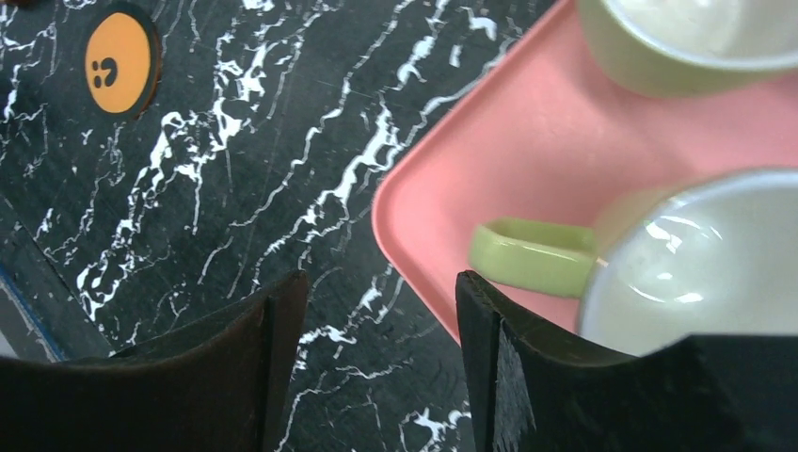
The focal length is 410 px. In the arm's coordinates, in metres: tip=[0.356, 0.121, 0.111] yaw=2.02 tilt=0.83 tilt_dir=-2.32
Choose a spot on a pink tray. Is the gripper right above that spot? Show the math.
Pink tray: at (552, 141)
Spot straight below the gripper: (444, 243)
Error right in the picture ~ 0.057 m
Error up in the picture ~ 0.056 m
Picture right, in the arm's axes = (cos(yaw), sin(yaw)) = (cos(2.02), sin(2.02)) = (-0.434, 0.901)
Picture up, in the arm's axes = (-sin(yaw), cos(yaw)) = (-0.901, -0.434)
Move = error right * picture right + error up * picture up = 0.057 * (-0.434, 0.901) + 0.056 * (-0.901, -0.434) = (-0.075, 0.027) m
Target = tip + move = (0.356, 0.121) + (-0.075, 0.027) = (0.281, 0.148) m
Length of the move = sqrt((-0.075)**2 + 0.027**2) = 0.080 m
Lined up (within 0.02 m)? 0.080 >= 0.02, so no
